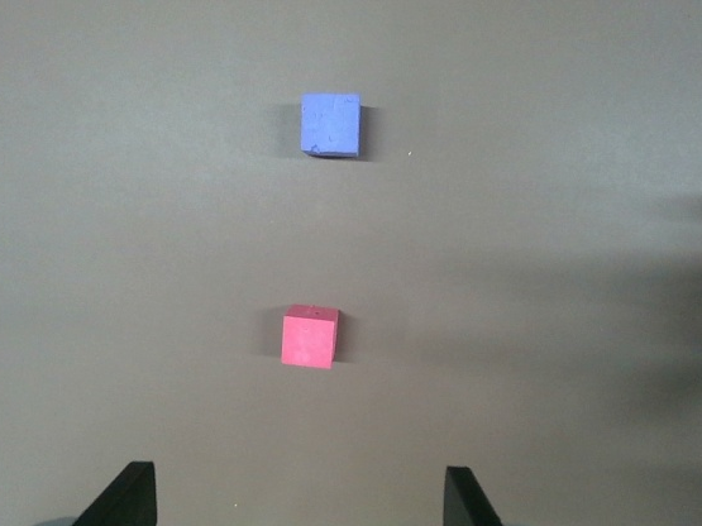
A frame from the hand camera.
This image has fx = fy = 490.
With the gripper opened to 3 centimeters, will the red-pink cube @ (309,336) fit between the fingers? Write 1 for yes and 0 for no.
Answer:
0
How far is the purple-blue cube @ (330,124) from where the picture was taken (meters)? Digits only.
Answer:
0.517
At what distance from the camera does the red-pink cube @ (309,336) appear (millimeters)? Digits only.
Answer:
570
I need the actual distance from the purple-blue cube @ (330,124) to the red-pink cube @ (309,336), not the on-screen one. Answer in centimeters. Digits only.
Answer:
23.5
